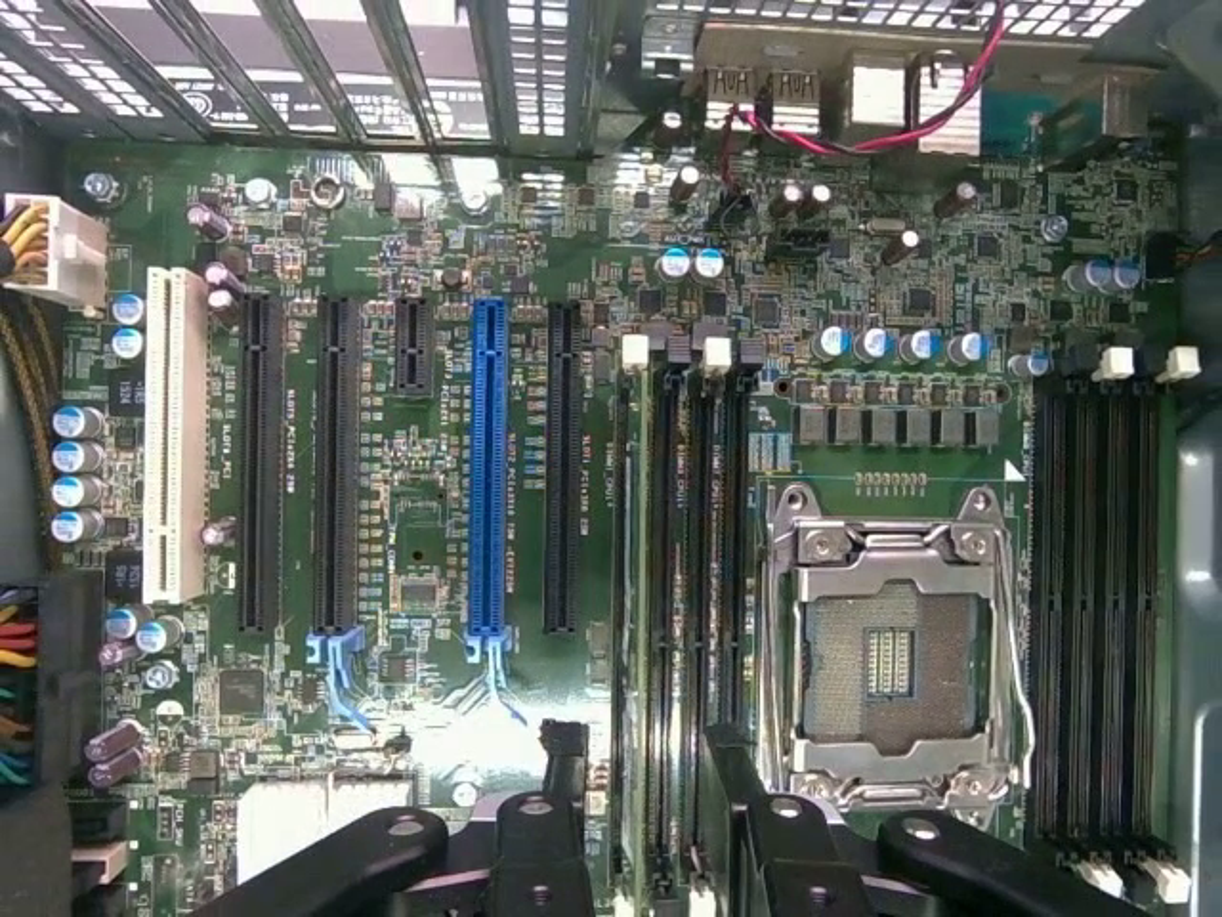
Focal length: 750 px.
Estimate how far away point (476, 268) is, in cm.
21.1
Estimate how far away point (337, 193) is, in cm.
20.8
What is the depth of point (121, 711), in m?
0.20
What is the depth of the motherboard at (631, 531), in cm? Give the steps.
Actual size ≈ 31.7 cm
Endpoints: (58, 530), (1171, 532)
Size in pixels = √((1171 − 58)² + (532 − 530)²) = 1113 px
Depth = focal length × actual size ÷ size in pixels = 750 × 31.7 ÷ 1113 = 21.4 cm
